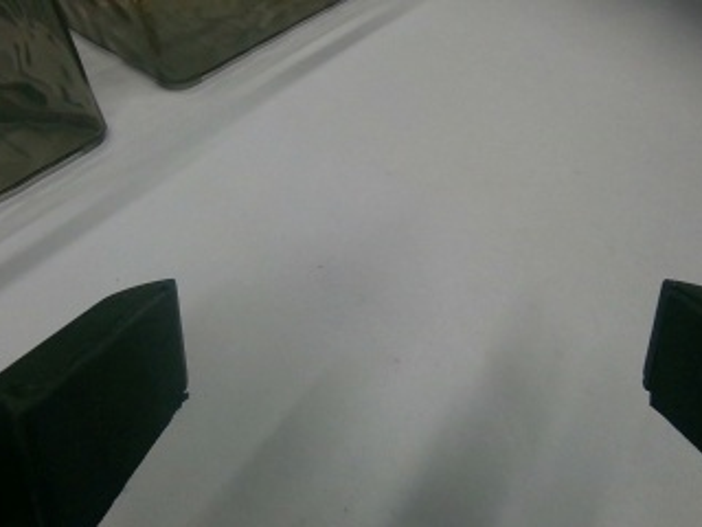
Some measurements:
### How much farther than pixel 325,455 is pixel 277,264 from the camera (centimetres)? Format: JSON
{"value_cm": 3.4}

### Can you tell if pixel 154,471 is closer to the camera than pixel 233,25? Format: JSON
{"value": true}

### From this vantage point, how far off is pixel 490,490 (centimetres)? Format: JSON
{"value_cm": 12.1}

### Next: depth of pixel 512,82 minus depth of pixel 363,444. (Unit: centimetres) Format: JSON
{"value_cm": 10.3}

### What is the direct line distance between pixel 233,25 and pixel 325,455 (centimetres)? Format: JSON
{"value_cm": 17.9}

